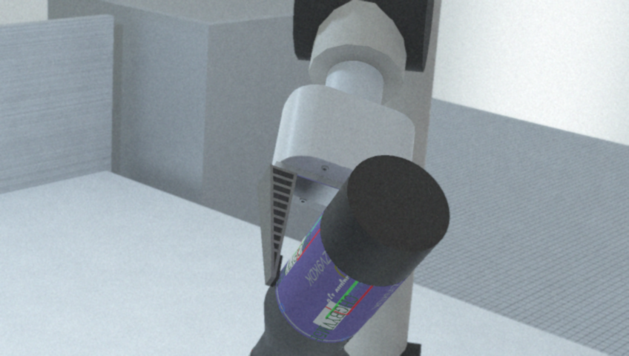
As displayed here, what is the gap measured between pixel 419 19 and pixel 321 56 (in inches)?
2.90

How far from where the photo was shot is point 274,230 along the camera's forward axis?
711mm

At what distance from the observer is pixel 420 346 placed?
117.1cm

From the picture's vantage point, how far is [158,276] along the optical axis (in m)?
1.689

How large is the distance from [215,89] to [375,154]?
131.2cm

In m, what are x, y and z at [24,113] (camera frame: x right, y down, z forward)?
(-0.501, -0.112, 1.990)

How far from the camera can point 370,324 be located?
113.4cm

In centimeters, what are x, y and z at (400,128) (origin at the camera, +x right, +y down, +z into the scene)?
(5.7, -3.3, 76.3)

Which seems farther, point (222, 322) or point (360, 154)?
point (222, 322)

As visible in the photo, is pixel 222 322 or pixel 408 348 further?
pixel 222 322

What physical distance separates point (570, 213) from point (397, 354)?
353.2 centimetres

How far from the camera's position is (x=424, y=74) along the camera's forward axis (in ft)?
3.505

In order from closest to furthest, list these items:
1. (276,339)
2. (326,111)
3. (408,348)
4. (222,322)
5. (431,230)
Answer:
(431,230), (276,339), (326,111), (408,348), (222,322)

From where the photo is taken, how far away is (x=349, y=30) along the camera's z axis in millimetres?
792

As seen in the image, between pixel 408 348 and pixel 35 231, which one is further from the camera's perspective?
pixel 35 231

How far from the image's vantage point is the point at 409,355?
45.51 inches

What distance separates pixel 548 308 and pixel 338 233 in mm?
3119

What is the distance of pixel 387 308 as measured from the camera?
112.9 cm

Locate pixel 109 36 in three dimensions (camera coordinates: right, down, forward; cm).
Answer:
(-37.3, -25.7, 209.2)

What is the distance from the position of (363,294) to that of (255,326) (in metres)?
0.925

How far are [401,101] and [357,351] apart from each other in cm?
26.1

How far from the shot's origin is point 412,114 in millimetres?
1075

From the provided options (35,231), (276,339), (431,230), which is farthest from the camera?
(35,231)
